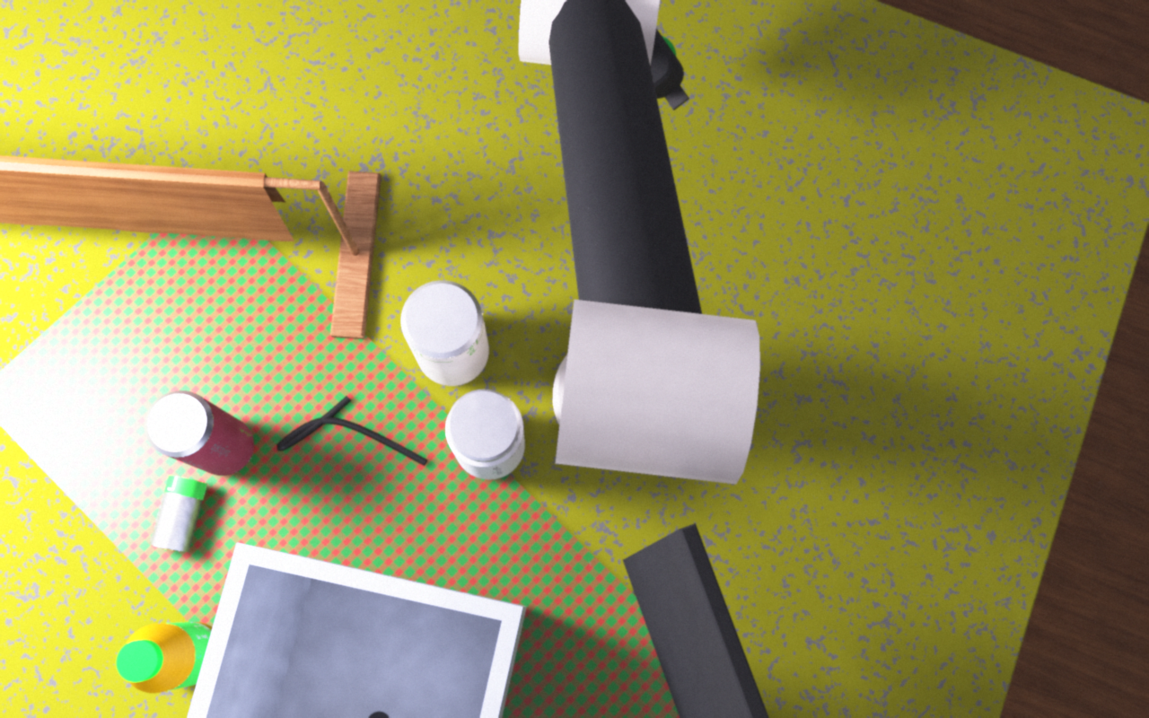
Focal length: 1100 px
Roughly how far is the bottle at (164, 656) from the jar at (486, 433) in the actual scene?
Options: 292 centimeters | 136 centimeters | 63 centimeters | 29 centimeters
29 centimeters
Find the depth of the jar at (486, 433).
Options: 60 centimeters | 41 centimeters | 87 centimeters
87 centimeters
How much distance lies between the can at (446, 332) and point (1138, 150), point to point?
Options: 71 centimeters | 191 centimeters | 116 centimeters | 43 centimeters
71 centimeters
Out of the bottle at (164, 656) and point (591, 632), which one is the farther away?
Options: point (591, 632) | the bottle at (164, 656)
point (591, 632)
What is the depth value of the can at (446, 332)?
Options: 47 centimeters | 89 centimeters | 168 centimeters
89 centimeters
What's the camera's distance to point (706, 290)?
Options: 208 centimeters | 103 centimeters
103 centimeters
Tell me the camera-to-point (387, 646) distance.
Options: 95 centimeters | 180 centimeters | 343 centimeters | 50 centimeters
95 centimeters
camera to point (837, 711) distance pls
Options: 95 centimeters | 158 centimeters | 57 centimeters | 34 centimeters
95 centimeters
